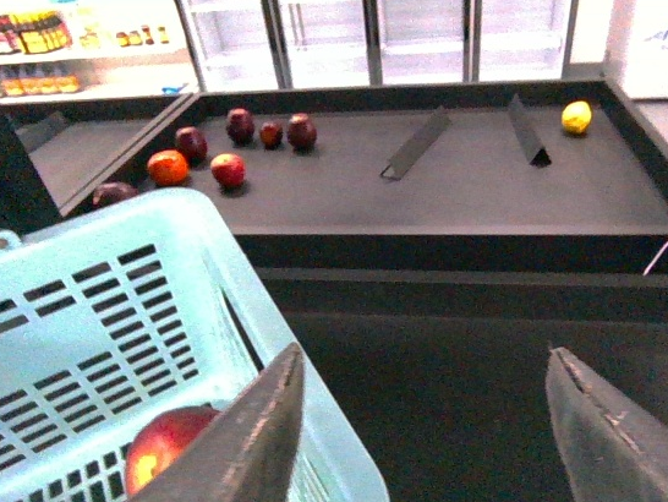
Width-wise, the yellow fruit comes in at 6.9 centimetres.
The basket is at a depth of 32.7 centimetres.
